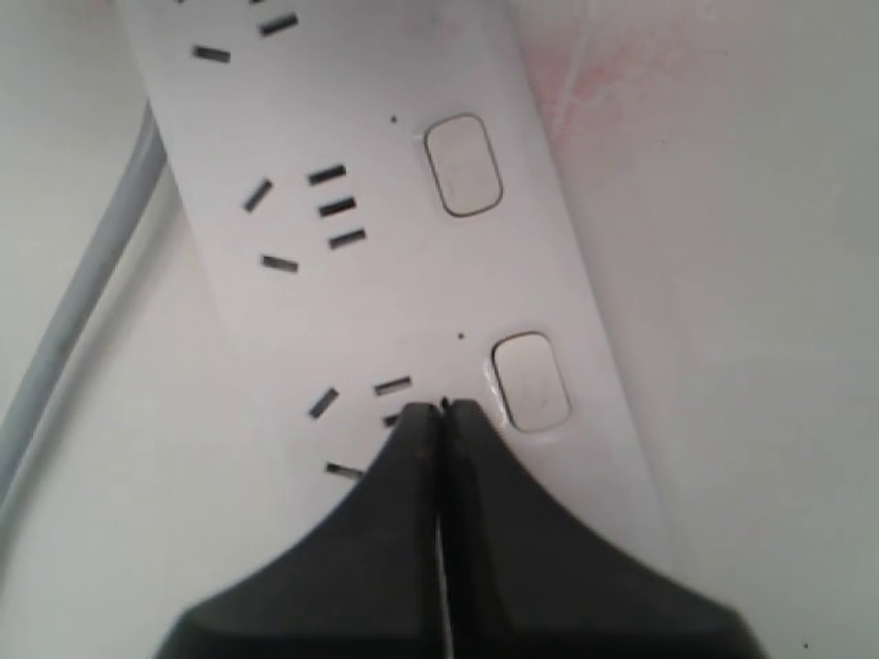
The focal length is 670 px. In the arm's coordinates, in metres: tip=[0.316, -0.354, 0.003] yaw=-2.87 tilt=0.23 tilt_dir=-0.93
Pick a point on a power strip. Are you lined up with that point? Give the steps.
Power strip: pixel (371, 287)
Going straight down, the gripper lands at: (455, 428)
Offset right in the image: about -0.013 m
Offset up in the image: about 0.034 m
Image right, in the arm's axes = (cos(yaw), sin(yaw)) = (cos(-2.87), sin(-2.87)) = (-0.963, -0.268)
Image up, in the arm's axes = (-sin(yaw), cos(yaw)) = (0.268, -0.963)
Move = offset right * image right + offset up * image up = -0.013 * (-0.963, -0.268) + 0.034 * (0.268, -0.963) = (0.022, -0.029) m
Goal = tip + move = (0.316, -0.354) + (0.022, -0.029) = (0.338, -0.383) m
Distance to move = sqrt(0.022^2 + (-0.029)^2) = 0.036 m
Lined up (within 0.02 m)? 0.036 >= 0.02, so no
